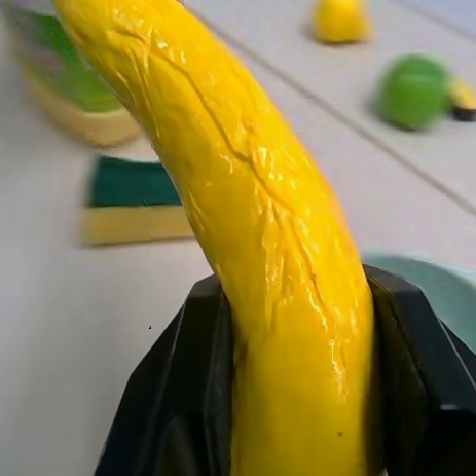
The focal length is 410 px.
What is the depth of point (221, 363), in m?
0.064
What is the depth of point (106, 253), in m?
0.242
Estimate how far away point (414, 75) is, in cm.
32.8
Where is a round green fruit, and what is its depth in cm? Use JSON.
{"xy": [413, 97], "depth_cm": 33.1}
